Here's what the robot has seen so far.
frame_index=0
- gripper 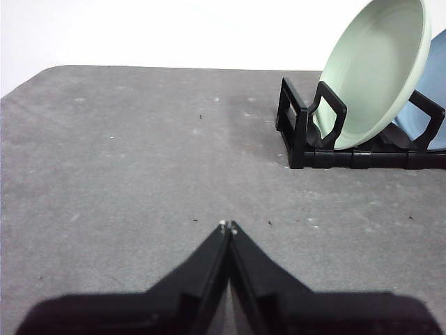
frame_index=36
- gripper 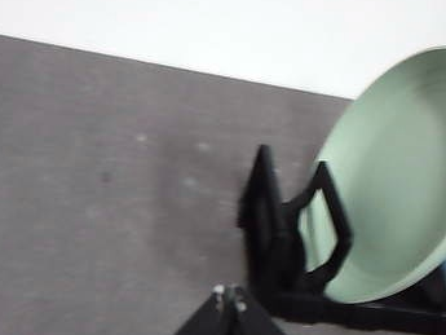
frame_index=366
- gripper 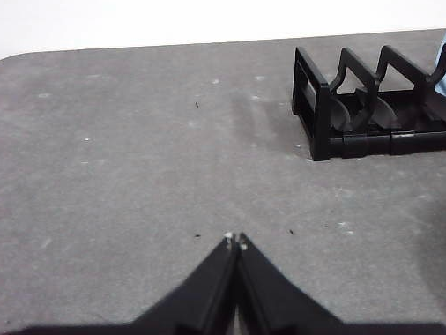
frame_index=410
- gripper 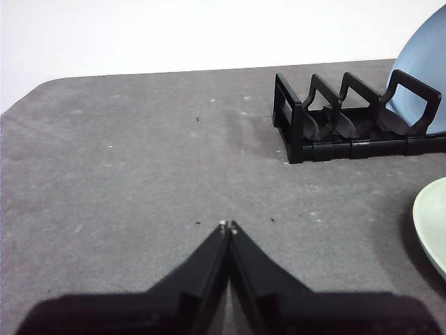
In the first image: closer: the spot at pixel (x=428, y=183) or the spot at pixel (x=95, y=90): the spot at pixel (x=428, y=183)
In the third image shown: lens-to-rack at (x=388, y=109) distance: 421 mm
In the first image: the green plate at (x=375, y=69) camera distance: 406 mm
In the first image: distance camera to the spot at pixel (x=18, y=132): 441 mm
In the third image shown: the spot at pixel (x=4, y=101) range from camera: 547 mm
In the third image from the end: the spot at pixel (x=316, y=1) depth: 746 mm
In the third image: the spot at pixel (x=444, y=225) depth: 307 mm
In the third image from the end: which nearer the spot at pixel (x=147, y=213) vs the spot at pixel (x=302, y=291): the spot at pixel (x=302, y=291)
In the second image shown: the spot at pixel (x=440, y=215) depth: 391 mm
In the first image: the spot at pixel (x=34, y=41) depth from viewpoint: 690 mm
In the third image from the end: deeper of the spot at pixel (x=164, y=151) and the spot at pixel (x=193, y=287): the spot at pixel (x=164, y=151)
